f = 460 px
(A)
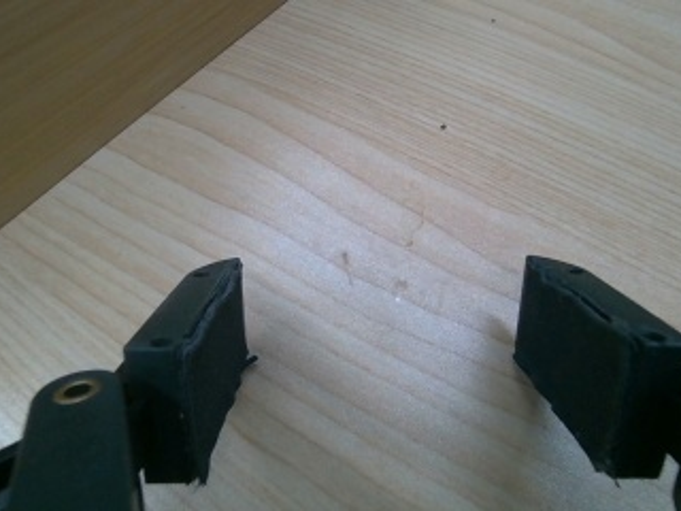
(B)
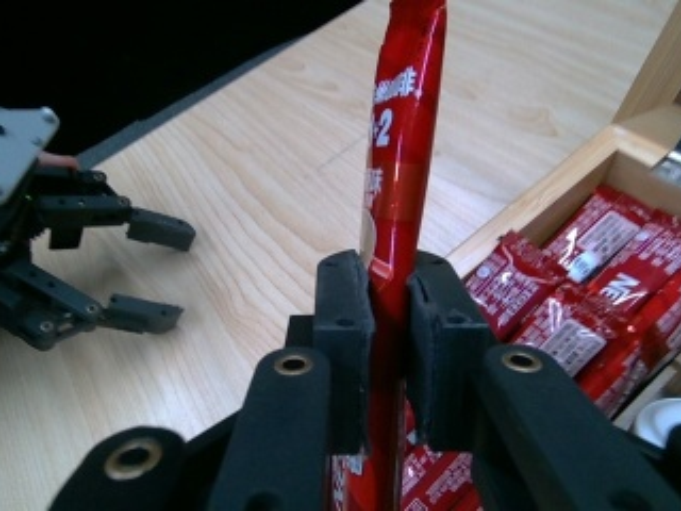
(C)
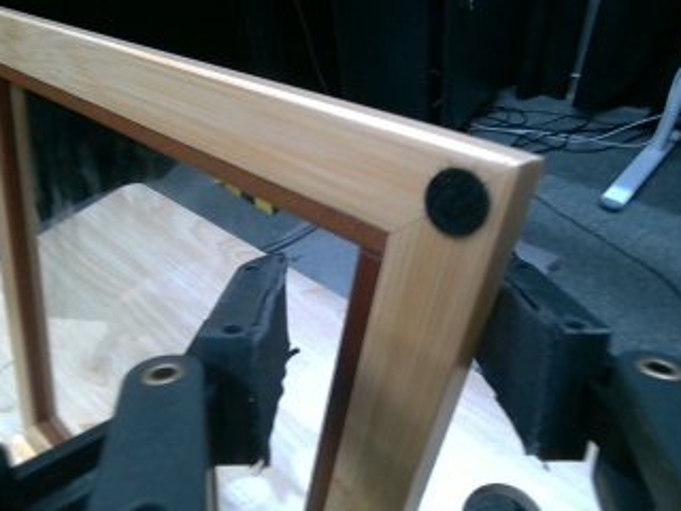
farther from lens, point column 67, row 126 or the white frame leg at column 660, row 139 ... the white frame leg at column 660, row 139
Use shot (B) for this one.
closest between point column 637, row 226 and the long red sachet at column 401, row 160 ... the long red sachet at column 401, row 160
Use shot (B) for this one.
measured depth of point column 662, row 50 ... 18.1 centimetres
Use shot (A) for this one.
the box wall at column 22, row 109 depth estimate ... 11.3 centimetres
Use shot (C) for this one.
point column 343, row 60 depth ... 144.2 centimetres
